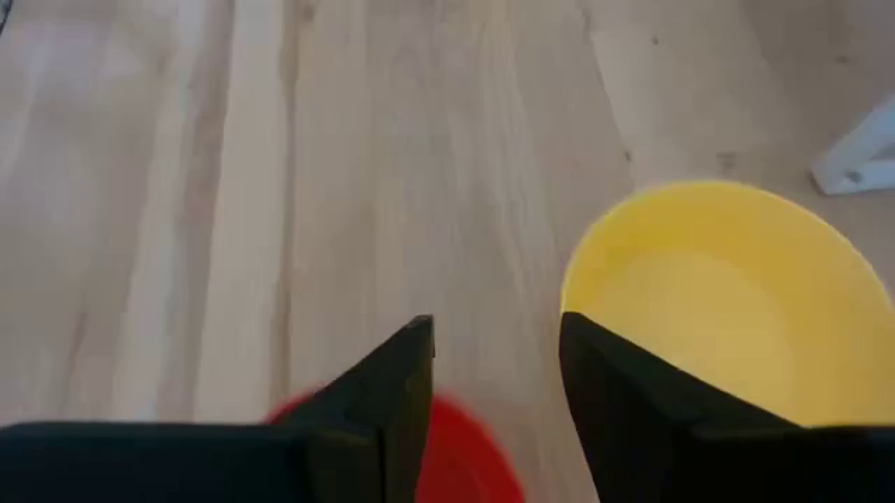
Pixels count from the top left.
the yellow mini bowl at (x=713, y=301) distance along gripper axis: 3 inches.
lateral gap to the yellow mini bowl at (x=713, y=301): 4 inches right.
